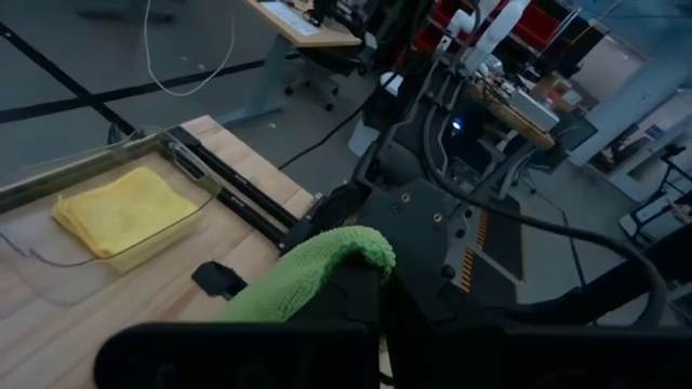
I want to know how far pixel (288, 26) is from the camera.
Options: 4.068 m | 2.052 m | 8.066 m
2.052 m

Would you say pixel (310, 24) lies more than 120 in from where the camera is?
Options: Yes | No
No

